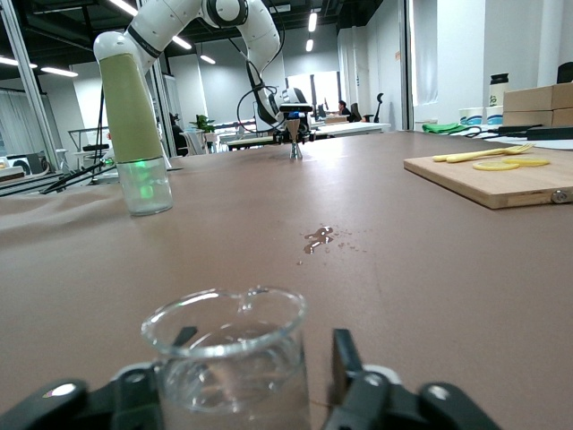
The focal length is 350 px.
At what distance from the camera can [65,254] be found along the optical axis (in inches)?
15.20

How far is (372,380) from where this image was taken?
0.364 ft

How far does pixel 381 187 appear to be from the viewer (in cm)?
52.6

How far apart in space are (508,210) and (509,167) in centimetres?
14.4

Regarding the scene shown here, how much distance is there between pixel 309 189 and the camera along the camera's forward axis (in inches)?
22.62

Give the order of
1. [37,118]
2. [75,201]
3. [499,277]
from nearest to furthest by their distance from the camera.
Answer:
[499,277]
[75,201]
[37,118]

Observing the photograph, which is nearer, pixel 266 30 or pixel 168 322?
pixel 168 322

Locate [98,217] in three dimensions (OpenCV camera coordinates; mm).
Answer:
(-311, 1, 562)

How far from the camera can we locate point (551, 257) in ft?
0.804

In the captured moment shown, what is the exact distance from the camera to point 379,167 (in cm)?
70.4

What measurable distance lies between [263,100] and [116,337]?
1011 millimetres

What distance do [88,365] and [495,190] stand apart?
1.307ft

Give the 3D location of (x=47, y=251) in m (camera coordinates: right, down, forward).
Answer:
(-0.288, 0.042, 0.410)

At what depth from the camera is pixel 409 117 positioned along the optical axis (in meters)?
1.626

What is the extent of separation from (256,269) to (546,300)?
197 mm

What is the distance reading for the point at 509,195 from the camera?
1.175ft

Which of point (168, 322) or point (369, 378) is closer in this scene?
point (369, 378)
